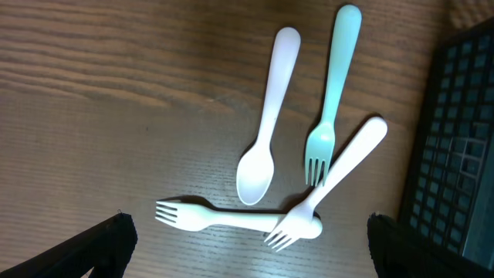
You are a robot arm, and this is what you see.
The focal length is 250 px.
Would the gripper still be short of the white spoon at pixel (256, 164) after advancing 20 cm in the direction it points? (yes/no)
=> No.
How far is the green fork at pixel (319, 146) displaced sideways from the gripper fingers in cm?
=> Right by 6.5 cm.
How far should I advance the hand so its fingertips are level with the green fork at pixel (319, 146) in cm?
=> 13.2 cm.
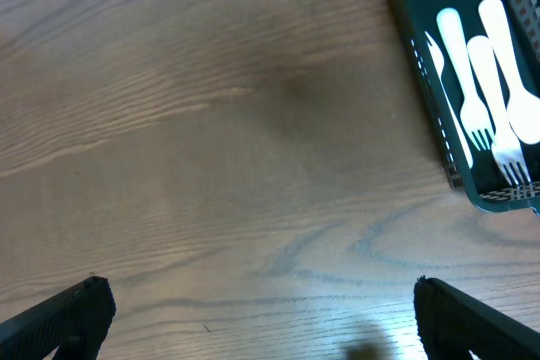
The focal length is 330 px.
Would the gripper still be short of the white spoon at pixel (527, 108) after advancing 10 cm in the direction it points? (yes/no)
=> Yes.
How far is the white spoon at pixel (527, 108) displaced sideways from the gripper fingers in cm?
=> Right by 26.9 cm.
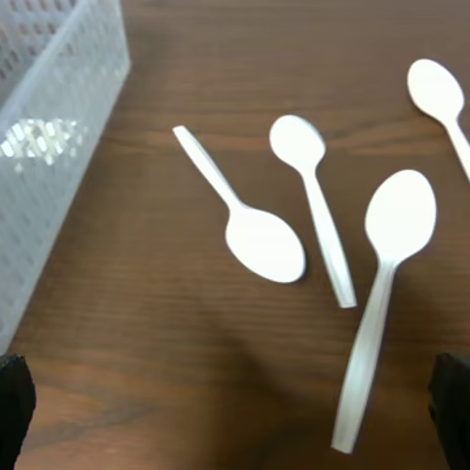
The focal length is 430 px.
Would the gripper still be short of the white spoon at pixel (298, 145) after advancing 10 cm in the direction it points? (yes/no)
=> Yes.
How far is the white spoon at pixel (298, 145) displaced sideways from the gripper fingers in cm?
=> Right by 5.2 cm.
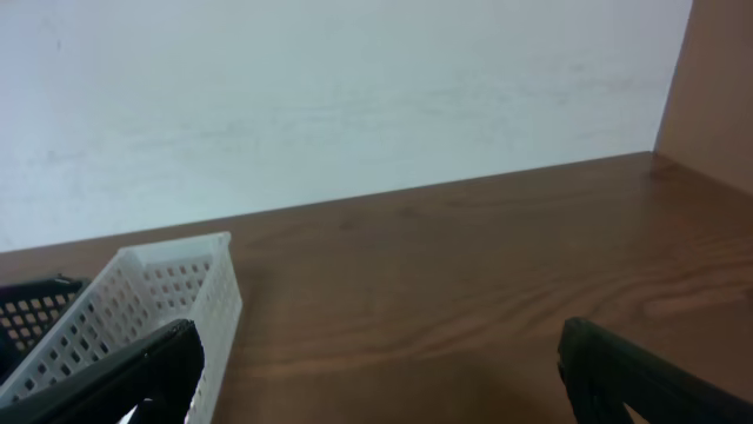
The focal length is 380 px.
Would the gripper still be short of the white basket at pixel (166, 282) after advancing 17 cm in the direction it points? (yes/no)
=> Yes.
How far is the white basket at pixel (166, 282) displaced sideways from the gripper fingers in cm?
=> Left by 23.1 cm.
